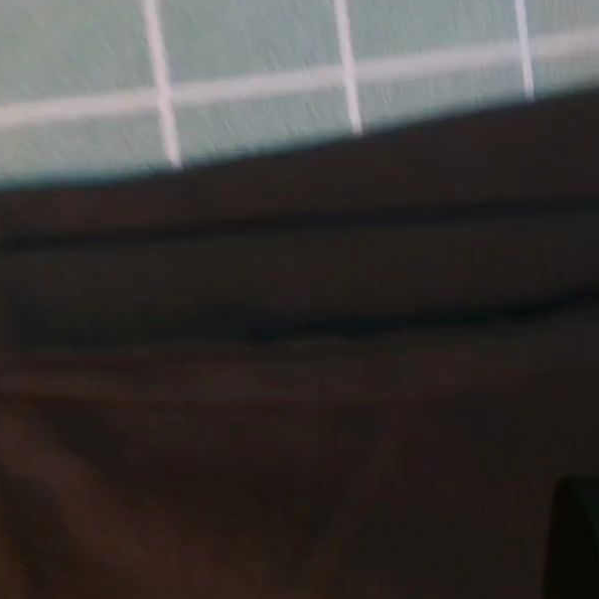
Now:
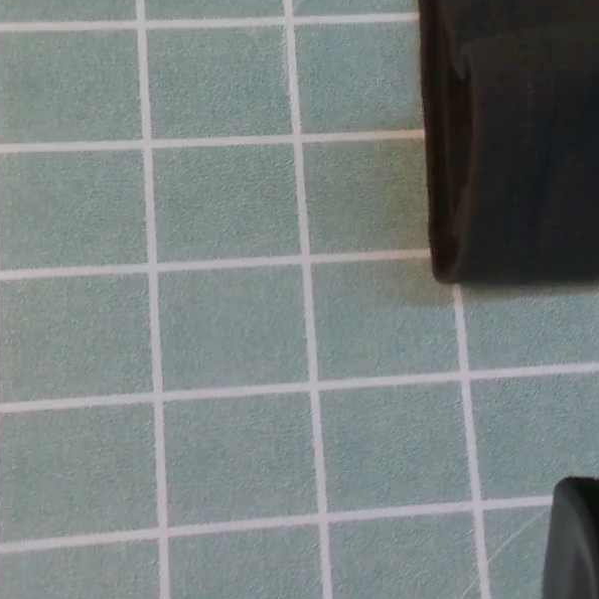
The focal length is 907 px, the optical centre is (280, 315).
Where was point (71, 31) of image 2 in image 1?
out of view
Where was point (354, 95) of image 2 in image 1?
out of view
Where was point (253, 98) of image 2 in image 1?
out of view
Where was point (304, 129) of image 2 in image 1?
out of view
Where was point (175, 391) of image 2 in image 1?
out of view
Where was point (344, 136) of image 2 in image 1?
out of view
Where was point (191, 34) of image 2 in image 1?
out of view
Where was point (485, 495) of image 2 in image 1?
out of view
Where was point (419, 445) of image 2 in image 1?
out of view
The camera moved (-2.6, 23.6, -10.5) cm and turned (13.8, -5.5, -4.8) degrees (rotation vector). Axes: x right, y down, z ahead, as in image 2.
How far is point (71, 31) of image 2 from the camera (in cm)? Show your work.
In image 1: out of view, so can't triangulate
Estimated depth ≈ 29.1 cm
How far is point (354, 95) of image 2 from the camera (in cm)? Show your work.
In image 1: out of view, so can't triangulate
Estimated depth ≈ 29.5 cm
